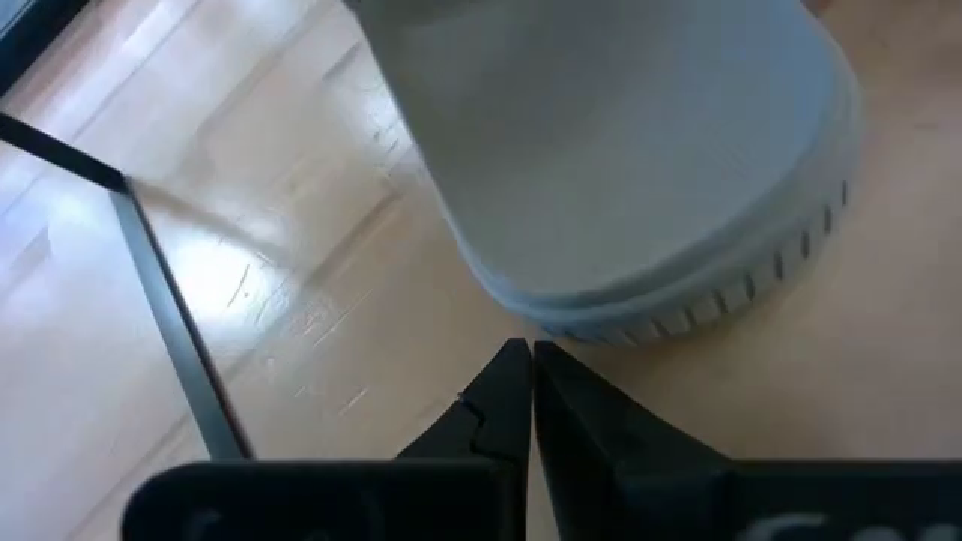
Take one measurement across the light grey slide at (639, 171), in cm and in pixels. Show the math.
Physical size ≈ 8.6 cm
Edges: (432, 171), (853, 171)
Size in the image = 853 − 432 = 421 px
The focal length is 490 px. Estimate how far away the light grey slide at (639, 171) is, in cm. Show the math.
Distance = focal length × physical size / size in the image = 490 × 8.6 / 421 = 10.0 cm
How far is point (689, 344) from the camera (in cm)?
9.9
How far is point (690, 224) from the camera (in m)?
0.085
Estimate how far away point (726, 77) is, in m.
0.091
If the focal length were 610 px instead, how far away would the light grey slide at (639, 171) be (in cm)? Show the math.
Distance = focal length × physical size / size in the image = 610 × 8.6 / 421 = 12.5 cm
